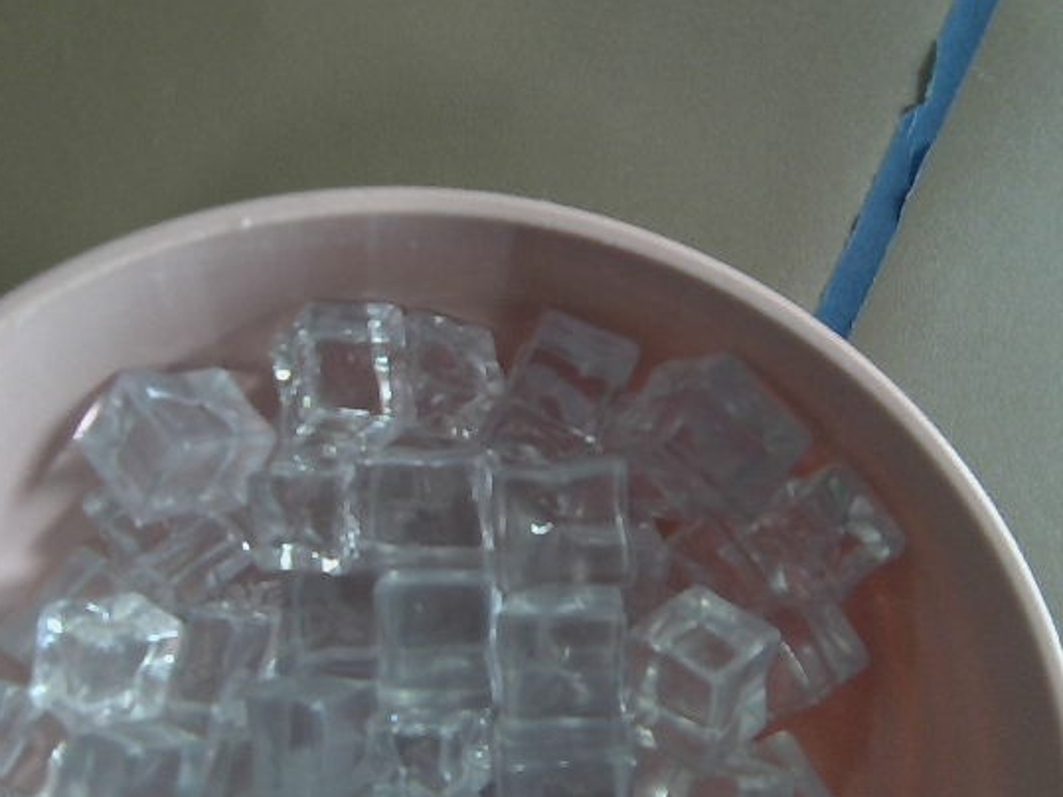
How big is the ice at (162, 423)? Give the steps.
True span ≈ 3.1 cm
Edge pixels: (123, 372), (229, 510)
Span in pixels = √((229 - 123)² + (510 - 372)²) = 174 px
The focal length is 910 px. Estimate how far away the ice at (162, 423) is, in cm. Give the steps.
Depth = focal length · true span / span in pixels = 910 · 3.1 / 174 = 16.2 cm
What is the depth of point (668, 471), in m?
0.165
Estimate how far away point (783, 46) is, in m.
0.223
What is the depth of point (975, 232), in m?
0.228
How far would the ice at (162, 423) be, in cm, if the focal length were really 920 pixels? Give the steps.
Depth = focal length · true span / span in pixels = 920 · 3.1 / 174 = 16.4 cm
